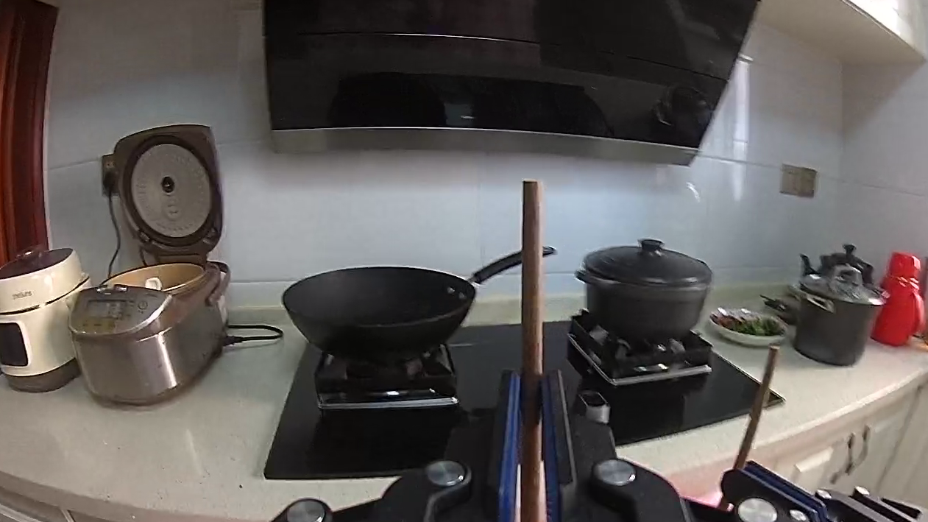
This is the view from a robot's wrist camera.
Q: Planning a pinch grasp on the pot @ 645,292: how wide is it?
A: About 22.5 cm across.
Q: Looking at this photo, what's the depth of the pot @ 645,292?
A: The camera is 70.3 cm from the pot @ 645,292.
